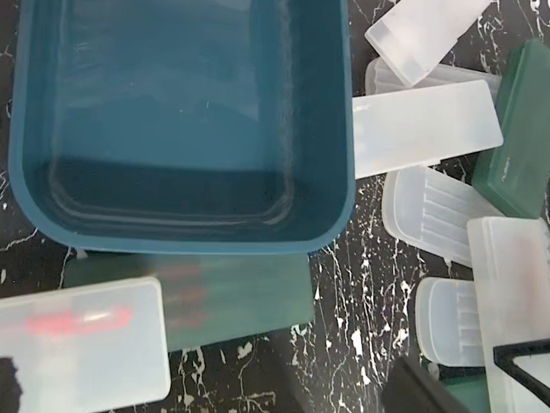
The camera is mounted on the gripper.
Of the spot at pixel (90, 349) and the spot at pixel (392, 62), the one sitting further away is the spot at pixel (392, 62).
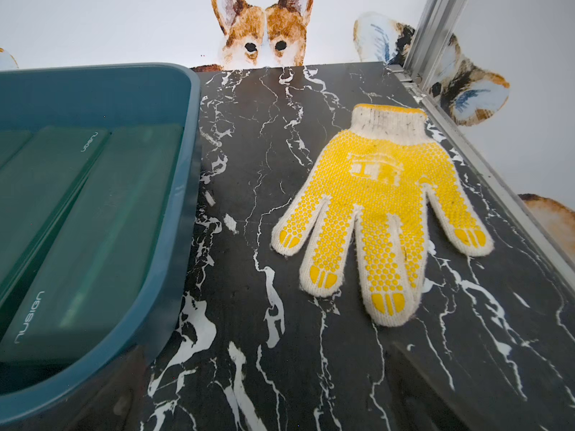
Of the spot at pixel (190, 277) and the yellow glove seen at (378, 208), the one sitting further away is the yellow glove seen at (378, 208).
